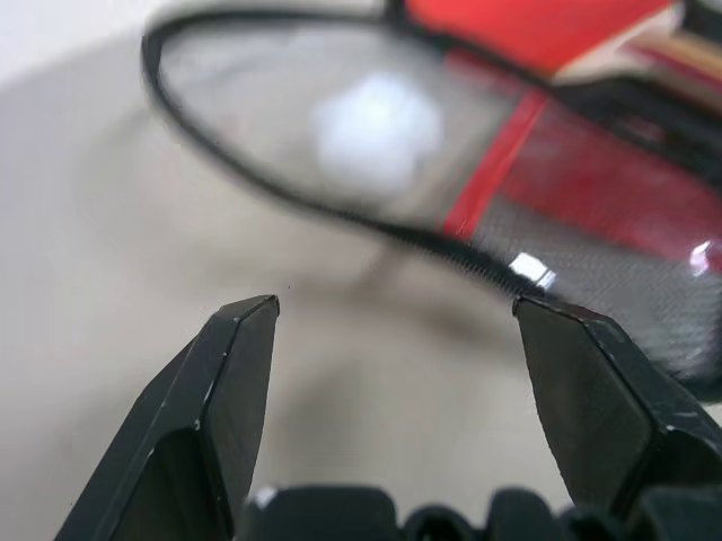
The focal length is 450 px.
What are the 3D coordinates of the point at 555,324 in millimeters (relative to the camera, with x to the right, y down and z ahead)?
(38, 10, 86)

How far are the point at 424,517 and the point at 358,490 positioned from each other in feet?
0.03

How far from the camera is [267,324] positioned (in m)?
0.09

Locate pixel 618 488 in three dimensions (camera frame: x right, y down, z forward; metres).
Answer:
(0.038, 0.032, 0.065)

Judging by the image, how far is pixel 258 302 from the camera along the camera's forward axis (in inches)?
3.60

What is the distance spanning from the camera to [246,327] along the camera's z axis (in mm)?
79

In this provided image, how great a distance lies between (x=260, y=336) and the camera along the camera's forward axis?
8.7 cm

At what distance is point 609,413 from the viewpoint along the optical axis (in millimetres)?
67

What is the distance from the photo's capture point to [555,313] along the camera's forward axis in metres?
0.09

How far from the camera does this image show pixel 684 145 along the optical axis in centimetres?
20.4

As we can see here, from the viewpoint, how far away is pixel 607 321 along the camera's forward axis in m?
0.08

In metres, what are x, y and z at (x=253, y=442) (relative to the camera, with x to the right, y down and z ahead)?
(-0.019, 0.030, 0.078)

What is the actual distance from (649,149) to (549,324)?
0.17 m

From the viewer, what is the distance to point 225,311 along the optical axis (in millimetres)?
83
